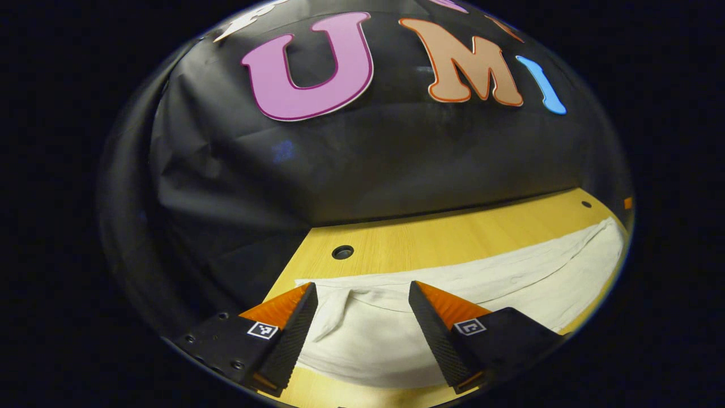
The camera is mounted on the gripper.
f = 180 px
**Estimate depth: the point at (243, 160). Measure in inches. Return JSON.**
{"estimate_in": 14.8}

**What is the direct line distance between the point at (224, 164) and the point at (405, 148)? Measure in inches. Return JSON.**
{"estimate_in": 18.0}

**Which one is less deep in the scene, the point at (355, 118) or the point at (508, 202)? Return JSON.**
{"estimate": "point at (355, 118)"}

